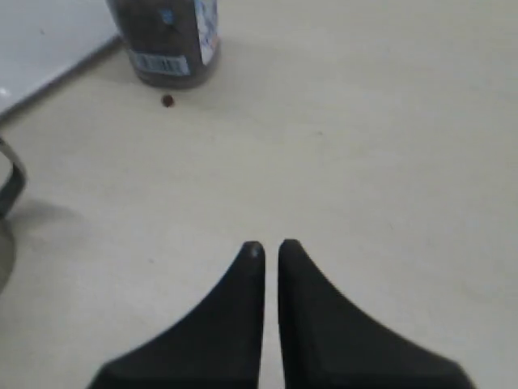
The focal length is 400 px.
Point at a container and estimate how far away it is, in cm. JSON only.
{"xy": [170, 36], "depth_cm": 24.6}
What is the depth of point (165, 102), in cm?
28.8
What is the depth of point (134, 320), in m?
0.21
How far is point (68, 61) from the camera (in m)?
0.30
